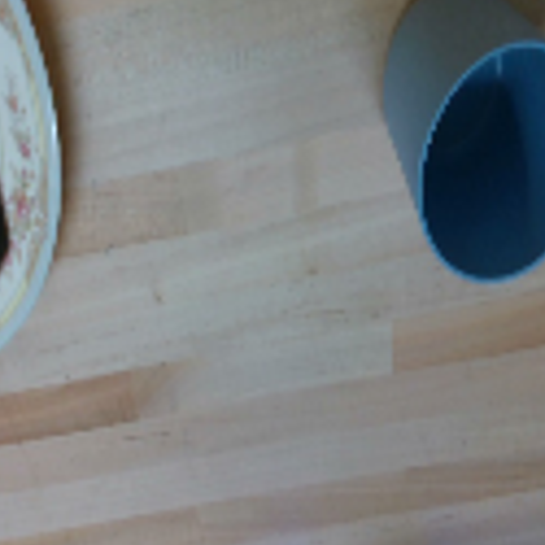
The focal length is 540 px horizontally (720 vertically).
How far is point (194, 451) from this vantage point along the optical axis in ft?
1.346

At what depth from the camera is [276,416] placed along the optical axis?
0.399 meters

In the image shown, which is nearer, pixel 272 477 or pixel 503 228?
pixel 503 228

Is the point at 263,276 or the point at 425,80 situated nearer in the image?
the point at 425,80

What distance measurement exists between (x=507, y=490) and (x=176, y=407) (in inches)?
10.33

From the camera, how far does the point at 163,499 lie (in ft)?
1.403

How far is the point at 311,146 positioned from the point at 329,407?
15.1cm

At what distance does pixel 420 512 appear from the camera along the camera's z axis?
0.435 meters

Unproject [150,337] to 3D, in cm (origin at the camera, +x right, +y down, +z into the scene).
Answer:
(-8.4, 3.4, 37.3)

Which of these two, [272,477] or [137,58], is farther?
[272,477]

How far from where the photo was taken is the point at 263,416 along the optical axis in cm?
39.9

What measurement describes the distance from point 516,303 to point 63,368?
1.030ft

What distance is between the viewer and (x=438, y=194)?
0.961 ft

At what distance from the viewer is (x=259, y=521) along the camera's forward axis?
438 millimetres

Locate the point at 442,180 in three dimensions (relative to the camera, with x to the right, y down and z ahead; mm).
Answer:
(95, -39, 304)

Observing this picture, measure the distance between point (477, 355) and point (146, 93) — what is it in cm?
25.8

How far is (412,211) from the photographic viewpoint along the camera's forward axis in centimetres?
34.2

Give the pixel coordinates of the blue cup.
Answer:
(490, 154)
